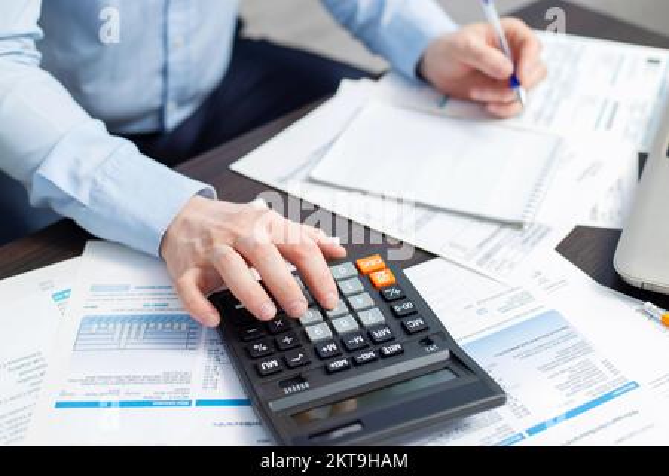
Do you know how wide the calculator is? [cm] Digits only. 12.7
Need to know how long the calculator is before moving on. [cm] Digits only. 18.6
What does the calculator display screen measure lengthwise? [cm] Digits only. 11.2
Need to know how long the calculator keypad is before moving on. [cm] Digits only. 12.1
